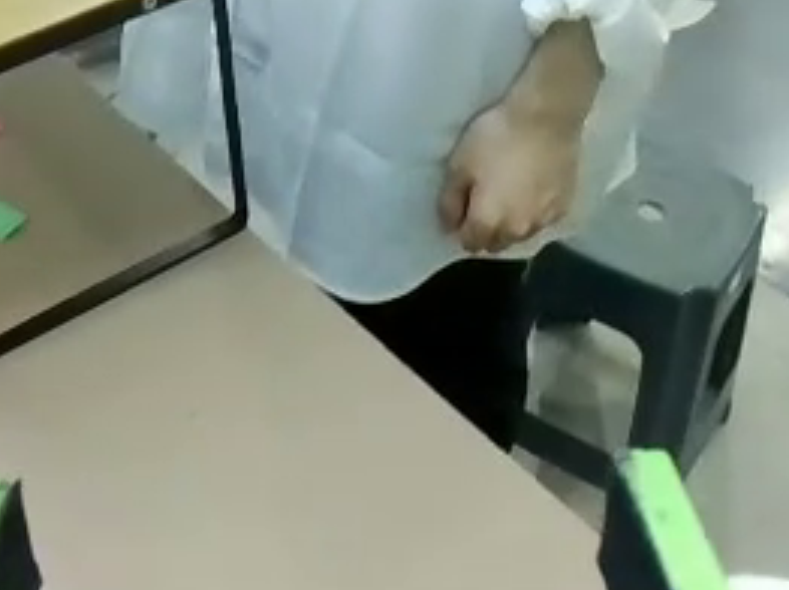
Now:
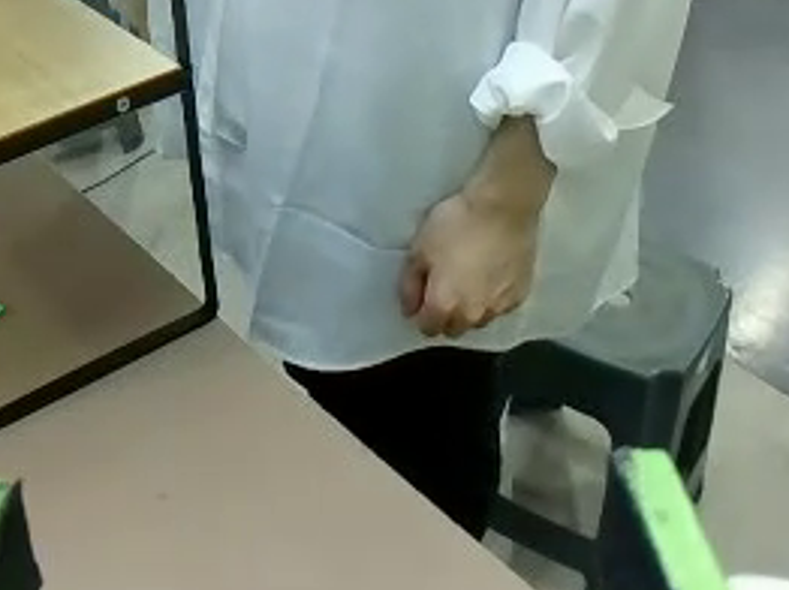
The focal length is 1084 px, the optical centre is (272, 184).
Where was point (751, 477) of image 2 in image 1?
[780, 399]
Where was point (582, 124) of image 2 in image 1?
[640, 26]
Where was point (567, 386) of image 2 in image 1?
[597, 301]
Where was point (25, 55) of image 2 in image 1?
out of view
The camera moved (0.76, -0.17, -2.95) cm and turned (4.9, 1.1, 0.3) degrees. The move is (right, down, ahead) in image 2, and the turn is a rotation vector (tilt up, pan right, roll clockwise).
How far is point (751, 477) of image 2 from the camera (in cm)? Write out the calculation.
Match in image 1: (780, 399)
Lens distortion: too large to triangulate
Estimated depth ≈ 150.3 cm
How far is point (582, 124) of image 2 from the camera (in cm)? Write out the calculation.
Match in image 1: (640, 26)
Lens distortion: too large to triangulate
Estimated depth ≈ 60.6 cm
